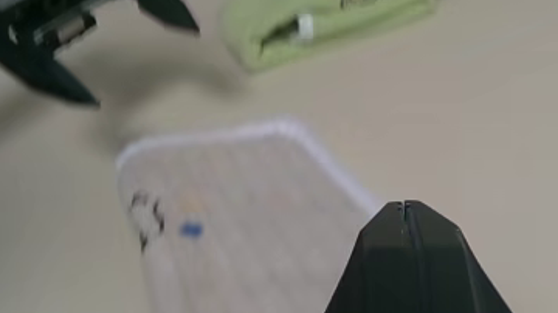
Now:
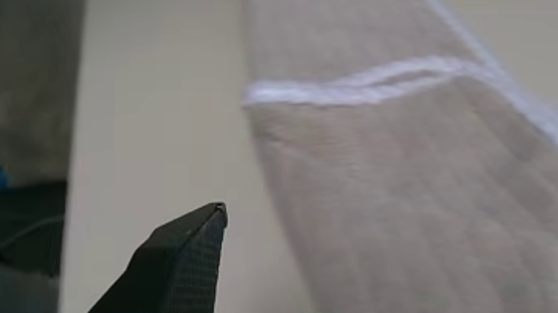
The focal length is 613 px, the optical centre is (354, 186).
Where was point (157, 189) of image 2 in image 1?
out of view
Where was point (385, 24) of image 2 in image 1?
[325, 265]
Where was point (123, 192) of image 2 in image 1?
out of view
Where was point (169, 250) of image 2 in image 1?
on the gripper
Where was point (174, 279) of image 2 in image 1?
on the gripper
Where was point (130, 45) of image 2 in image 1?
out of view
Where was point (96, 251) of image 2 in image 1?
out of view
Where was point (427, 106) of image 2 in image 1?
out of view
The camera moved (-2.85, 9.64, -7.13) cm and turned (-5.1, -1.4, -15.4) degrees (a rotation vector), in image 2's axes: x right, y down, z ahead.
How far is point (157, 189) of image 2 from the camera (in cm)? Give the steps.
Match in image 1: out of view, so can't triangulate
Depth by eye: about 26.7 cm
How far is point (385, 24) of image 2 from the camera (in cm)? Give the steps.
Match in image 1: (325, 265)
Lens distortion: small
Without the rotation = (325, 265) rotated by (5.1, 1.4, 15.4) degrees = (327, 202)
Shift in y = 202 - 24 = 178 px
Pixels from centre = 202 - 186 = 16 px
Depth = (focal length * move down - pixels from centre * move ahead) / shift = (613 * 9.64 - 16 * (-7.13)) / 178 = (5909.32 - (-114.08)) / 178 = 6023.4 / 178 = 33.8 cm
